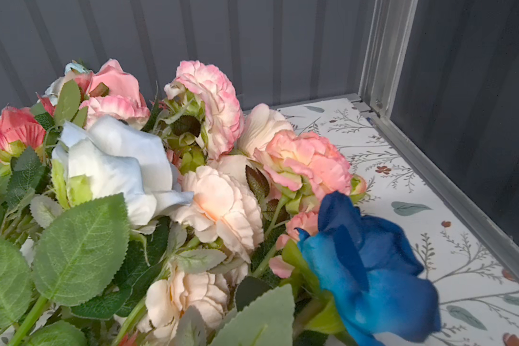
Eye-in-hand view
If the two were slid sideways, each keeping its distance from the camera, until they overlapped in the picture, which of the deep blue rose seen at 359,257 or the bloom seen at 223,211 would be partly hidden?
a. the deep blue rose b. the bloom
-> b
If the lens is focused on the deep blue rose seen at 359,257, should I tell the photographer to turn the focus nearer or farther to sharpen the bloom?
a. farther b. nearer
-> a
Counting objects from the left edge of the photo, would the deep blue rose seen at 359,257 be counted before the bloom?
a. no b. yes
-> a
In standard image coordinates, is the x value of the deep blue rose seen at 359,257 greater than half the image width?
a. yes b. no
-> a
